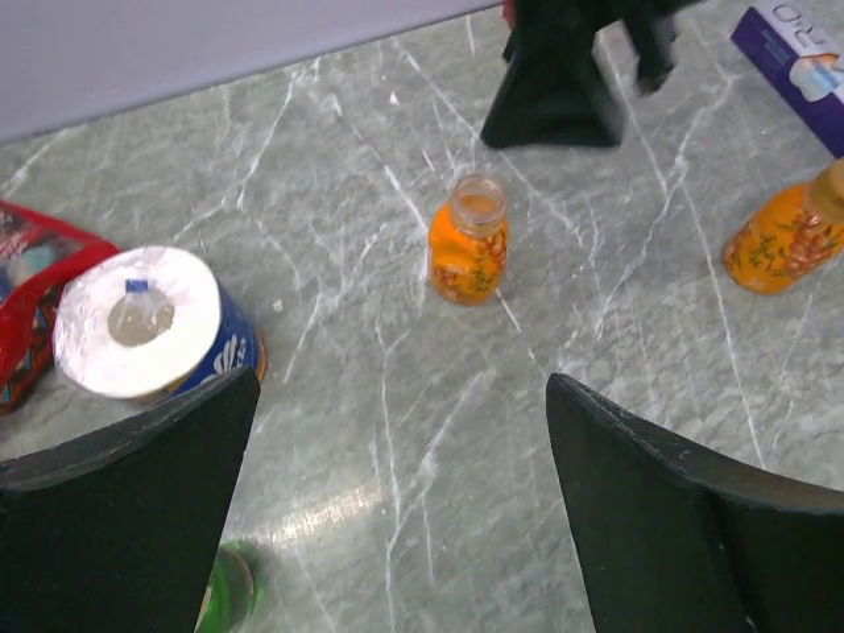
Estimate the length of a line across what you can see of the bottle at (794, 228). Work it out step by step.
Real span ≈ 6.1 cm
Edge pixels: (774, 198), (819, 265)
Apparent span = √((819 − 774)² + (265 − 198)²) = 81 px
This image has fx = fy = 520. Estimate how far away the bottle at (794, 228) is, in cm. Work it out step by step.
Depth = focal length × real span / apparent span = 520 × 6.1 / 81 = 39.2 cm
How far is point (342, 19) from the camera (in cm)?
55.1
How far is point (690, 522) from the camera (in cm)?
7.0
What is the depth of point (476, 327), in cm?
43.3
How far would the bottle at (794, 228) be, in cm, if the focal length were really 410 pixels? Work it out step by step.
Depth = focal length × real span / apparent span = 410 × 6.1 / 81 = 30.9 cm
